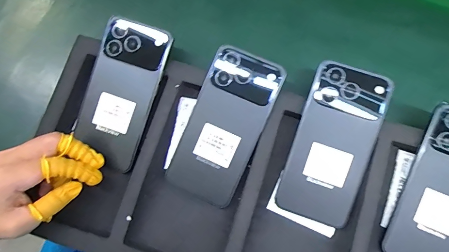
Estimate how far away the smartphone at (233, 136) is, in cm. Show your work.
Edge pixels: (255, 55), (195, 195)
Actual span across the view ≈ 16.2 cm
Span in pixels = √((255 − 195)² + (195 − 55)²) = 152 px
Focal length ≈ 310 px
Depth = focal length × actual span ÷ span in pixels = 310 × 16.2 ÷ 152 = 33.0 cm
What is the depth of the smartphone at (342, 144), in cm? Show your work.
Edge pixels: (360, 69), (309, 219)
Actual span across the view ≈ 16.3 cm
Span in pixels = √((360 − 309)² + (219 − 69)²) = 158 px
Depth = focal length × actual span ÷ span in pixels = 310 × 16.3 ÷ 158 = 32.0 cm
